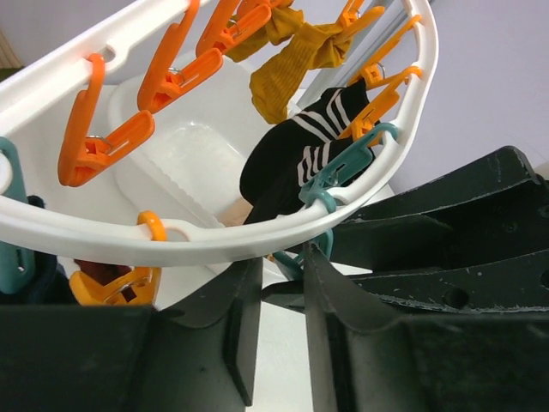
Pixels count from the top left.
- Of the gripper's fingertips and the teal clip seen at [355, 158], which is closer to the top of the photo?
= the teal clip seen at [355, 158]
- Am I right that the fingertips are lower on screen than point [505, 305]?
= no
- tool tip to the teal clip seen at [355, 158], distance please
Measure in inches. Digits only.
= 2.3
